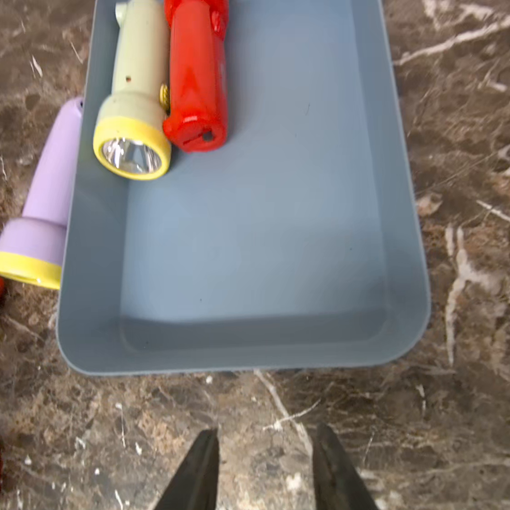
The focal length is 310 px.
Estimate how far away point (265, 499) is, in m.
0.162
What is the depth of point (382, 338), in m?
0.160
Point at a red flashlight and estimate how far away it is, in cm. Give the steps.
Position in the image: (197, 125)
Edges: (169, 75), (225, 75)
Size in the image = 225 - 169 = 56 px
Real size ~ 3.5 cm
Distance = focal length * real size / size in the image = 310 * 3.5 / 56 = 19.4 cm
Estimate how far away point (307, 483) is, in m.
0.160
